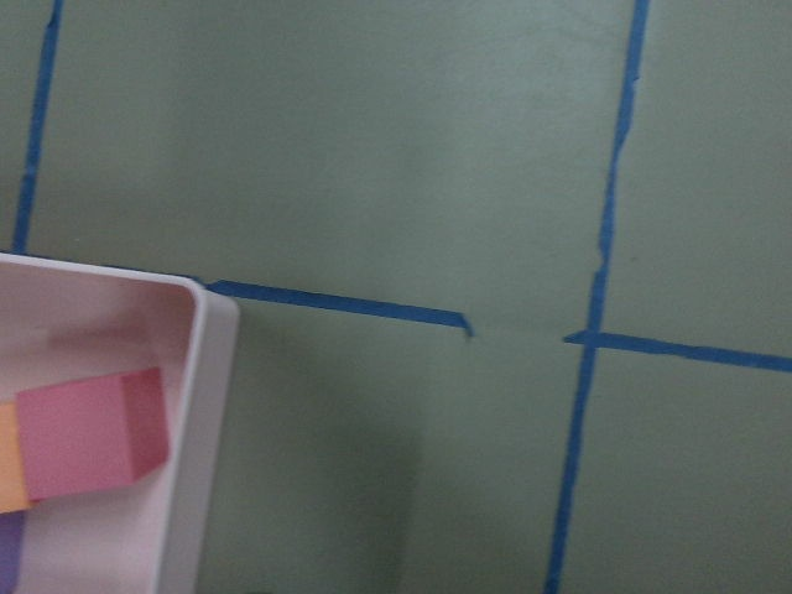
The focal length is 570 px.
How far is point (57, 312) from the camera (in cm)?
38.5
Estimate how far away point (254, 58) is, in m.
0.392
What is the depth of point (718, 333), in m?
0.390
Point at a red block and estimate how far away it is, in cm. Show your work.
Position in the image: (93, 434)
Endpoints: (85, 378), (102, 488)
Size in pixels = √((102 − 85)² + (488 − 378)²) = 111 px
True size ≈ 6.3 cm
Distance = focal length × true size ÷ size in pixels = 570 × 6.3 ÷ 111 = 32.4 cm
